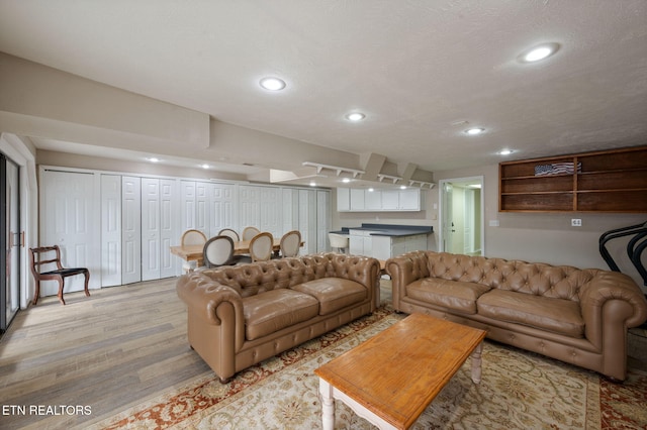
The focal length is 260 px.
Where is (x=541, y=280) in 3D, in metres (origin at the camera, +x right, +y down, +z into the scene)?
(2.33, 0.70, 2.80)

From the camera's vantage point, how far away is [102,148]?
3.97 m

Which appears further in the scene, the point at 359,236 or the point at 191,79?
the point at 359,236

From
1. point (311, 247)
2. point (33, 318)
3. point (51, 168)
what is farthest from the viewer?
point (311, 247)

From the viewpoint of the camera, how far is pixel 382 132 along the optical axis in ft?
10.2

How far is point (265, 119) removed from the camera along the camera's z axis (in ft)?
8.64

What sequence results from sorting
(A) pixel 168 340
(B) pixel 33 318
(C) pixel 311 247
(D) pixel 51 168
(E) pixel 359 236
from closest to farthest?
(A) pixel 168 340
(B) pixel 33 318
(D) pixel 51 168
(E) pixel 359 236
(C) pixel 311 247

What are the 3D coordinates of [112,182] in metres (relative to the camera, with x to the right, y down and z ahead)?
(-3.71, -0.58, 4.61)

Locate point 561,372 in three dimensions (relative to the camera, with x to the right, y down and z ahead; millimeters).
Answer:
(1968, 1308, 2164)

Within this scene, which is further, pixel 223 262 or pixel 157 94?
pixel 223 262

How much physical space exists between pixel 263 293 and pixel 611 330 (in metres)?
2.98

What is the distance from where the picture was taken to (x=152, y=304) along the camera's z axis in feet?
12.3

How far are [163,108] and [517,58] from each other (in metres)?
2.59

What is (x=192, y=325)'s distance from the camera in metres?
2.45

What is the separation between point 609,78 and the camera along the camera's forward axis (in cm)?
180

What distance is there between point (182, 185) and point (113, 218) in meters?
1.31

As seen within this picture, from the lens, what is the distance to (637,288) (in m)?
2.07

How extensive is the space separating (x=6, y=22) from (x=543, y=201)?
6368mm

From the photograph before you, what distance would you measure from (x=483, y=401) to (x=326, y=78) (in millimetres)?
2526

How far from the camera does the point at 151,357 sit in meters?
2.40

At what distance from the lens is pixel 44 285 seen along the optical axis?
4.08 meters

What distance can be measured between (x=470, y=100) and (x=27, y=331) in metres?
5.09

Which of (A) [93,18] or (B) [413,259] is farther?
(B) [413,259]
